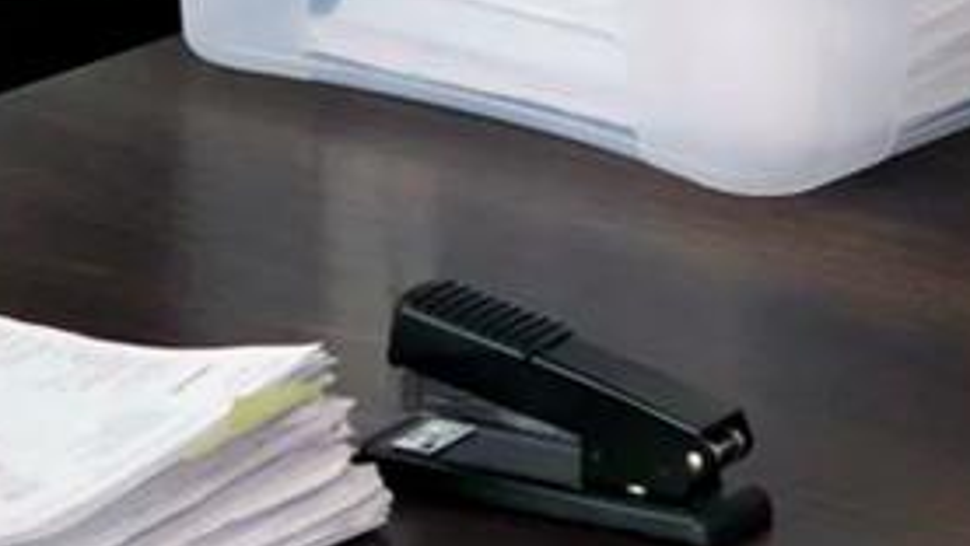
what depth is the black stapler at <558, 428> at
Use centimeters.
176 cm
